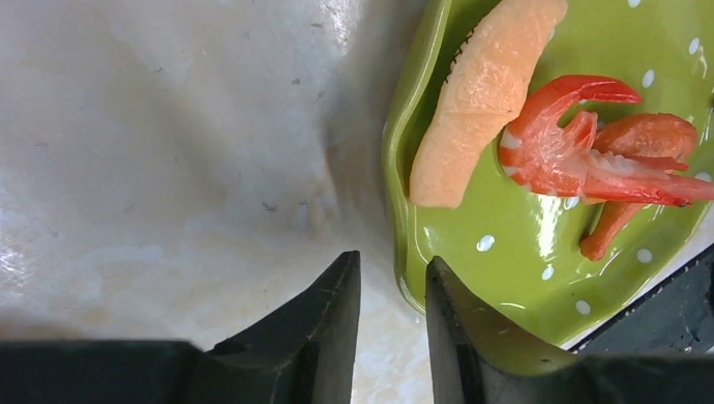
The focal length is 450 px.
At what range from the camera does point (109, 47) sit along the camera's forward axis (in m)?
0.11

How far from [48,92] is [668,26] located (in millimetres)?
215

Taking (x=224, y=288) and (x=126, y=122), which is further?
(x=224, y=288)

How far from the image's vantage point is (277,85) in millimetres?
131

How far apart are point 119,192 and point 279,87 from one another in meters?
0.05

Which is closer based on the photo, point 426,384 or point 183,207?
point 183,207

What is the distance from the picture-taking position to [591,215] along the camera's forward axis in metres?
0.20

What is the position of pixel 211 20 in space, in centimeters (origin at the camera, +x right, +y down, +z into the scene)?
(-3.7, -4.7, 11.8)

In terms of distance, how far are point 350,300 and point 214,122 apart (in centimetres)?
6.3

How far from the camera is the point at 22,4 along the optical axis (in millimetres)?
104

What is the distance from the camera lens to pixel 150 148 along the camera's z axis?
12.5 cm

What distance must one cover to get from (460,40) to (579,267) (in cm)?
13.8

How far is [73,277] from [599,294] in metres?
0.22

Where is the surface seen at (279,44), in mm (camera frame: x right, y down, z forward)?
(-21, -44, 127)

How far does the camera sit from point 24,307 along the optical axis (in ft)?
0.42

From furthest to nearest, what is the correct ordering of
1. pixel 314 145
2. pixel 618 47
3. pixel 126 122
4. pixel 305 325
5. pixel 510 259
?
pixel 510 259 → pixel 618 47 → pixel 314 145 → pixel 126 122 → pixel 305 325

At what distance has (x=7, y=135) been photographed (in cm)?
11.2

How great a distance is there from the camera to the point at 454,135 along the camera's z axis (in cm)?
13.7

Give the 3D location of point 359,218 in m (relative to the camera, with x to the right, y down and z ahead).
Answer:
(0.001, 0.006, 0.161)

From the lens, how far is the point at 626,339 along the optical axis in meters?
0.28

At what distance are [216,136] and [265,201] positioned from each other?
0.03 metres

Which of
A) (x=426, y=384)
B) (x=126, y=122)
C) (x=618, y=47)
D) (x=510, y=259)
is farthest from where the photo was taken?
(x=426, y=384)
